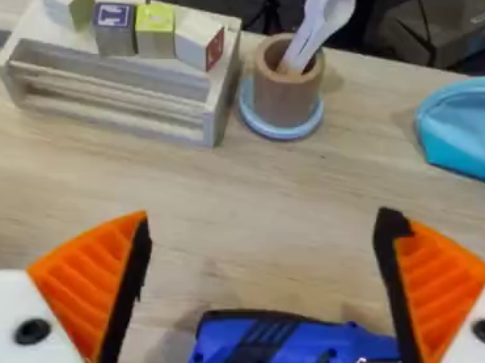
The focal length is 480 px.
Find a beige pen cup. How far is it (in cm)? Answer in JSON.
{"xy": [285, 92], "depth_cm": 39.1}
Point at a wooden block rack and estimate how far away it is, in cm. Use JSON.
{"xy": [150, 97], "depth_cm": 41.0}
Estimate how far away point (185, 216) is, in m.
0.395
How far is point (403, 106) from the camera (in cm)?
47.1
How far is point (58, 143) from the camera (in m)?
0.417
